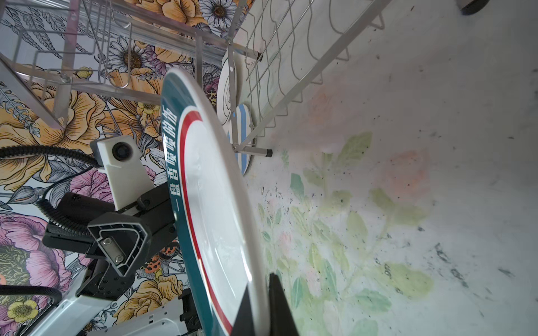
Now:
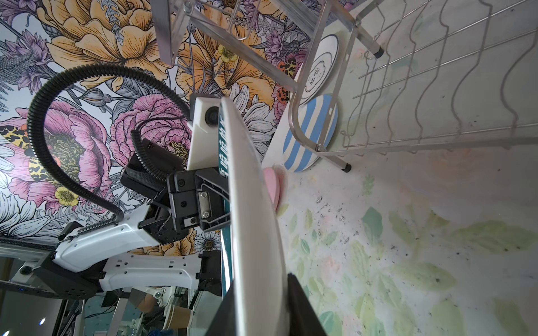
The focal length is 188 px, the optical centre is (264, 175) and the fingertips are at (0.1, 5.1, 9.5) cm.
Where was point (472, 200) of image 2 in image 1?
[338, 131]
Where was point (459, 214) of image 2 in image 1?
[336, 144]
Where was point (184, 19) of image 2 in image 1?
[63, 87]
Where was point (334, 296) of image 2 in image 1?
[295, 263]
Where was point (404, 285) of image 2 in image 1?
[327, 219]
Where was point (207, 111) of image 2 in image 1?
[113, 149]
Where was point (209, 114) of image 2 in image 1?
[116, 151]
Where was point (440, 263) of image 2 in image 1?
[338, 187]
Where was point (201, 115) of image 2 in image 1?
[109, 155]
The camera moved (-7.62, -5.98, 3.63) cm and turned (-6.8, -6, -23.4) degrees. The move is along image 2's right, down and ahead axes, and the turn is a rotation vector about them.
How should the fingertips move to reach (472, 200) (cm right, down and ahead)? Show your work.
Match in image 1: (338, 131)
Lens distortion: small
With the camera's turn undone = (338, 131) rotated by (6.8, 6, 23.4) degrees = (381, 145)
Disparity in x = 381 − 472 = -91 px
Pixels from centre = 381 − 264 = 117 px
Depth = (focal length × move right − pixels from centre × move ahead) ÷ disparity = (188 × (-7.62) − 117 × 3.63) ÷ (-91) = (-1432.56 − 424.71) ÷ (-91) = -1857.27 ÷ (-91) = 20.4 cm
Right of the camera ≈ 22.7 cm
Down from the camera ≈ 2.5 cm
Offset = (right, down, depth) − fingertips = (22.7, 2.5, 20.4) − (0.1, 5.1, 9.5) = (22.6, -2.6, 10.9) cm
Between the fingers? no
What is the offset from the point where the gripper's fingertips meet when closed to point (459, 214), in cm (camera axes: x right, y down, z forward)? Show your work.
Match in image 1: (336, 144)
Lens distortion: small
With the camera's turn undone = (336, 144) rotated by (6.8, 6, 23.4) degrees = (372, 157)
Disparity in x = 372 − 459 = -87 px
Pixels from centre = 372 − 264 = 108 px
Depth = (focal length × move right − pixels from centre × move ahead) ÷ disparity = (188 × (-7.62) − 108 × 3.63) ÷ (-87) = (-1432.56 − 392.04) ÷ (-87) = -1824.6 ÷ (-87) = 21.0 cm
Right of the camera ≈ 21.9 cm
Down from the camera ≈ 4.0 cm
Offset = (right, down, depth) − fingertips = (21.9, 4.0, 21.0) − (0.1, 5.1, 9.5) = (21.8, -1.1, 11.5) cm
Between the fingers? no
